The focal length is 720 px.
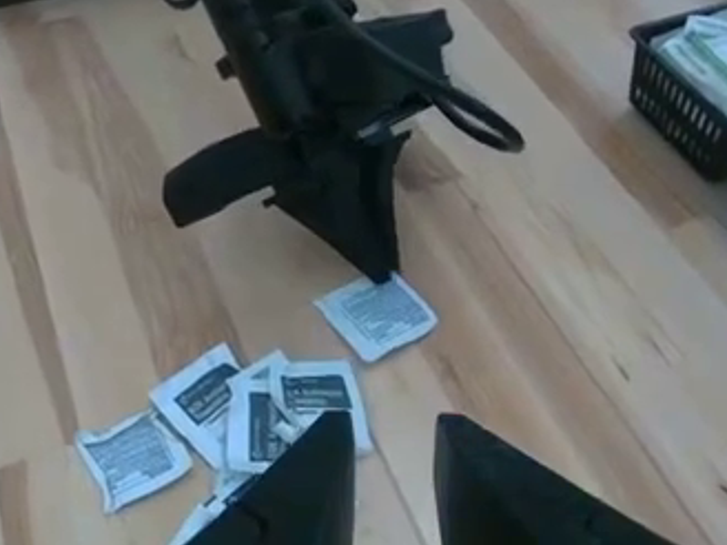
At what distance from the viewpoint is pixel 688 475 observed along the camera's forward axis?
0.350m

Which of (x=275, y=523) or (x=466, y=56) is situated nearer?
(x=275, y=523)

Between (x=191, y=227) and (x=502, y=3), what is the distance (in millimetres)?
321

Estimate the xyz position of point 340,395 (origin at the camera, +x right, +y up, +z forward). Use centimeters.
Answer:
(-1.2, -6.1, 35.4)

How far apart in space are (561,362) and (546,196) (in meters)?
0.120

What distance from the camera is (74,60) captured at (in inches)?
20.07

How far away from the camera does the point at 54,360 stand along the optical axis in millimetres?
362

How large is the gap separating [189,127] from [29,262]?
0.139m

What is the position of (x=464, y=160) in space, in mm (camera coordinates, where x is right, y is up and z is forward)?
(64, 71, 473)

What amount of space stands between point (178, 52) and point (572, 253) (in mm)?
310

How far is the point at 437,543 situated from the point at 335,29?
0.235 meters

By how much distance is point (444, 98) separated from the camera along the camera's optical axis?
1.059 ft

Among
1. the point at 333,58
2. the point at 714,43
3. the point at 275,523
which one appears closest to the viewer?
the point at 275,523

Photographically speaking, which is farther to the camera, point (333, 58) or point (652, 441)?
point (652, 441)

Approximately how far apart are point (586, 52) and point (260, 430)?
38.5 centimetres

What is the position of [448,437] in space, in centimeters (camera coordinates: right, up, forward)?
(1.1, -2.2, 9.7)

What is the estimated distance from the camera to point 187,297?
39.2cm

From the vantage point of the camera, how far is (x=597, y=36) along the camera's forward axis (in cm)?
56.3

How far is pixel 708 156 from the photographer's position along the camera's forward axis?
0.461 meters

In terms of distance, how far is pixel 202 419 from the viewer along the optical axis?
0.345 metres

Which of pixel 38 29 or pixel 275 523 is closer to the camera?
pixel 275 523

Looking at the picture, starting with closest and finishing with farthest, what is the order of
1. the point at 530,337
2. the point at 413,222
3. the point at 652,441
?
the point at 652,441, the point at 530,337, the point at 413,222

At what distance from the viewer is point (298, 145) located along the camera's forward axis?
1.194 ft
